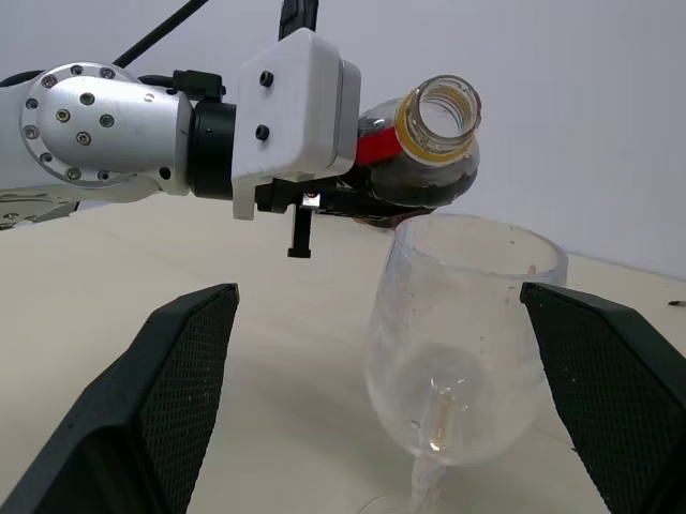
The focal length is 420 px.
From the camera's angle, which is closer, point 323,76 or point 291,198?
point 323,76

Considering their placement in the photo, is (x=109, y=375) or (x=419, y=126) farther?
(x=419, y=126)

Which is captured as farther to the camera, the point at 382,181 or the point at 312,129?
the point at 382,181

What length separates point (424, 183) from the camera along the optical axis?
0.184 m

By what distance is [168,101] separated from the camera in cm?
19.2

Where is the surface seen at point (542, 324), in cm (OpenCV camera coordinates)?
(4.5, 1.5, 9.5)

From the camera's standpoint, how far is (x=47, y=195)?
0.648 feet

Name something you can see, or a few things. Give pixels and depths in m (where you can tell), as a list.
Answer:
- bottle (423, 161): 0.173 m
- wine glass (457, 342)

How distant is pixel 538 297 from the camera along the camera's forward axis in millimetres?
96

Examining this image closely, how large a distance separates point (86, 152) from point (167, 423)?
0.547ft

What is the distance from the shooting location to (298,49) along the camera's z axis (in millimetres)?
144

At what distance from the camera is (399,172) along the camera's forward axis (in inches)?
7.17

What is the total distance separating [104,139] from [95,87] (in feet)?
0.076

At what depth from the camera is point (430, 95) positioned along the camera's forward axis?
16.1 cm

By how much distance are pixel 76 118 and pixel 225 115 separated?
0.064 meters

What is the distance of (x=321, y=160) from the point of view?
0.495 feet

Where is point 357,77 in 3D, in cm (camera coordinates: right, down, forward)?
(0.6, -6.7, 15.8)
